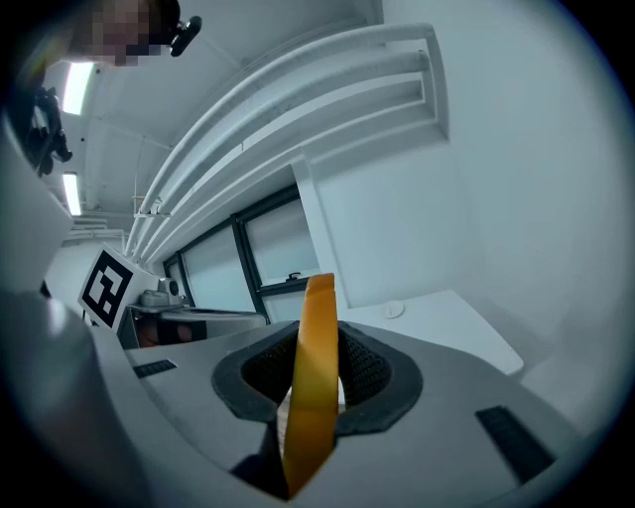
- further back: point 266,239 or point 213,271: point 213,271
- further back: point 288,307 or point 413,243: point 288,307
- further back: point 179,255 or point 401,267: point 179,255
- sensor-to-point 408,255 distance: 0.8 metres
